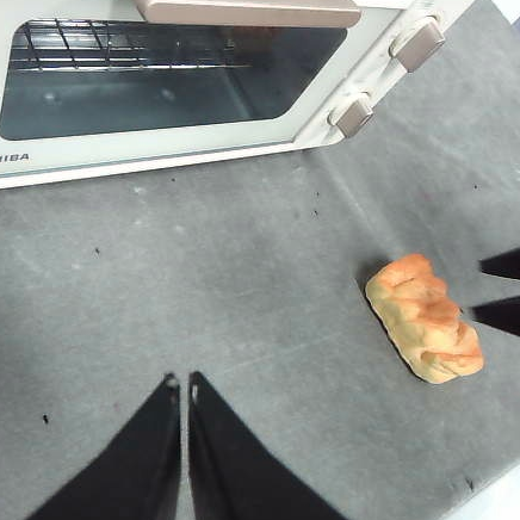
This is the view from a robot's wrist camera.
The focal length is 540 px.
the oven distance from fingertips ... 14.7 inches
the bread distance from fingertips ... 14.0 inches
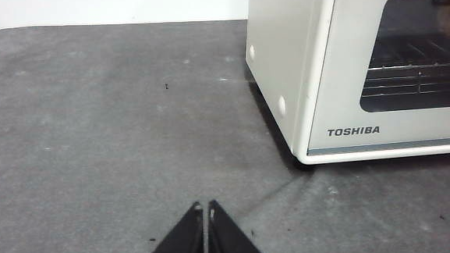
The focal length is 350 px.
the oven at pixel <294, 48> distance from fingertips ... 6.9 inches
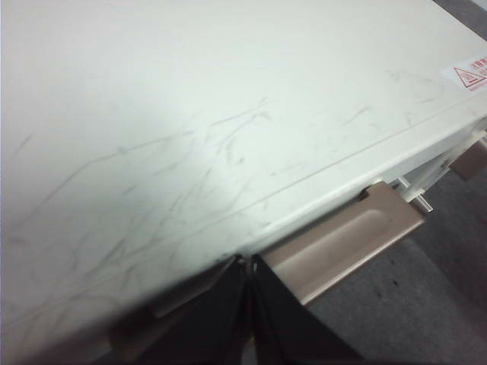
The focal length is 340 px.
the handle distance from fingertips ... 1.7 inches
